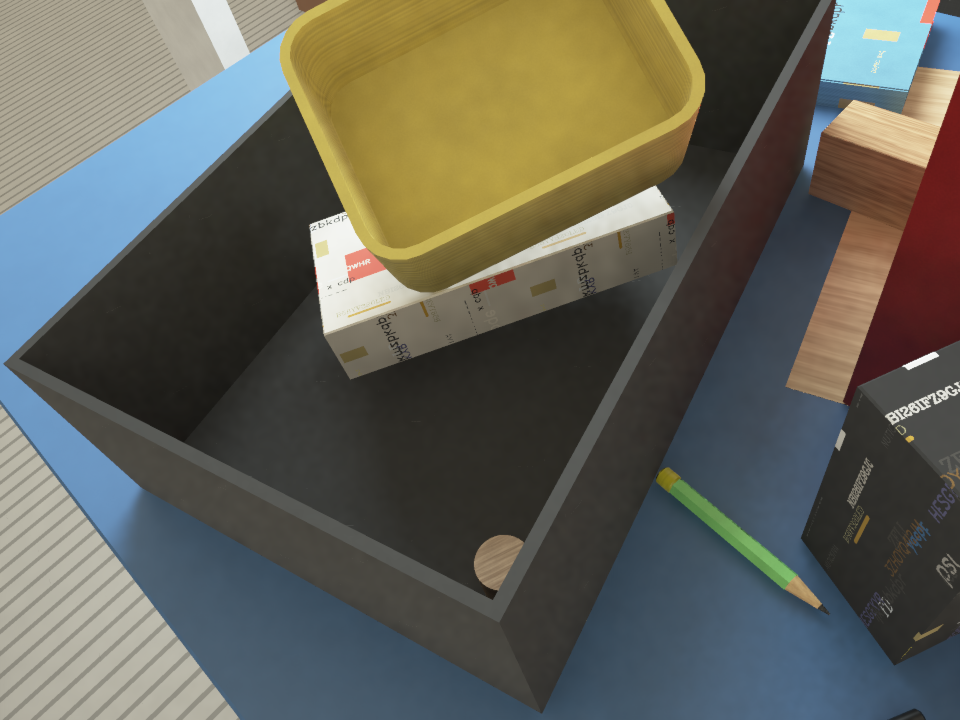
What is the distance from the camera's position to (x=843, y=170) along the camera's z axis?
455 millimetres

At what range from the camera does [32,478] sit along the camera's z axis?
1656 mm

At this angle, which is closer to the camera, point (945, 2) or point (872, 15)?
point (872, 15)

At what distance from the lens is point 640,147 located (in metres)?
0.32

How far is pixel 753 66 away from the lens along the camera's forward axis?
1.519ft

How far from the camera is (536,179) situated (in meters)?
0.38

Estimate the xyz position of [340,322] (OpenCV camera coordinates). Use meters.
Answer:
(-0.070, -0.019, 0.382)

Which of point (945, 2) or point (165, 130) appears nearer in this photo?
point (165, 130)

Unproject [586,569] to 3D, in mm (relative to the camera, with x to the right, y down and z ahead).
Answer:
(44, 87, 317)

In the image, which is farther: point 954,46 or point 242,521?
point 954,46

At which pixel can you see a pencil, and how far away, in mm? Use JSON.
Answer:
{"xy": [737, 537], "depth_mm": 352}

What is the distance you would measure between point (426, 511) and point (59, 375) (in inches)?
7.48

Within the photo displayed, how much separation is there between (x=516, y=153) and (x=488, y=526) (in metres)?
0.19

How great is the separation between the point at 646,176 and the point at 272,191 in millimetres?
222

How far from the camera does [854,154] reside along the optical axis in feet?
1.45

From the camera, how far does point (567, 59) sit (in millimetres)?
385

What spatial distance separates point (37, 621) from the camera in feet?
4.74

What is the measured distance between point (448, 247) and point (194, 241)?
0.17m
